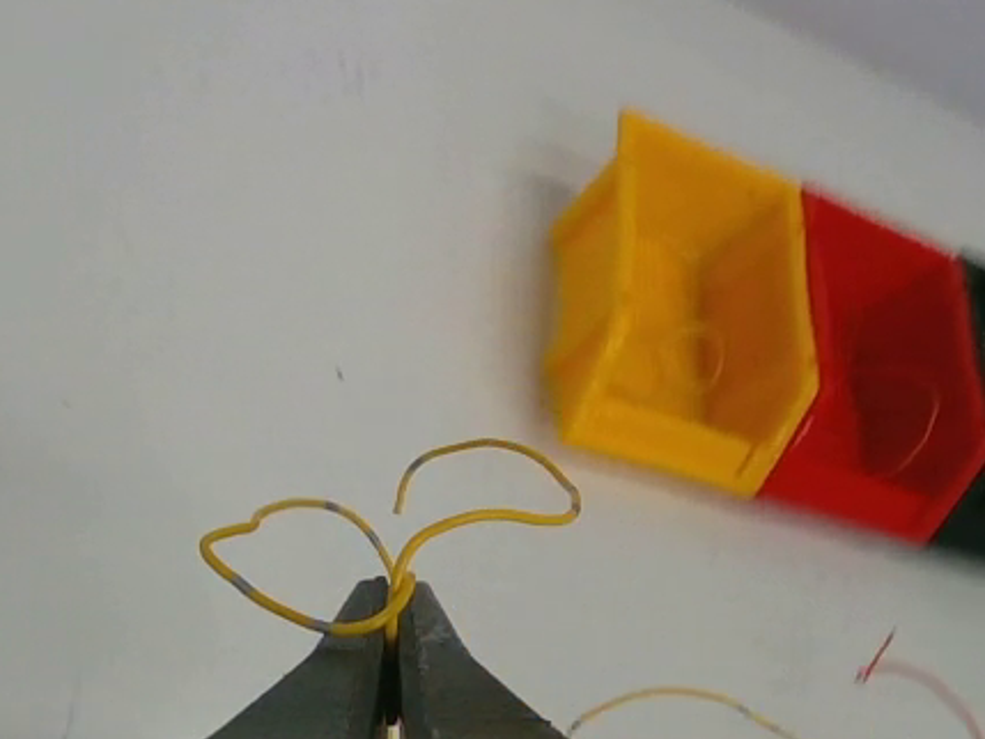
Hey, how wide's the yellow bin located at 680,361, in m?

Approx. 0.14 m.

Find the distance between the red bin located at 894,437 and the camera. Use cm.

Approx. 54 cm.

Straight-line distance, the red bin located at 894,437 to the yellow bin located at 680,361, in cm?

Approx. 14 cm.

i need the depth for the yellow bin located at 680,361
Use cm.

Approx. 53 cm.

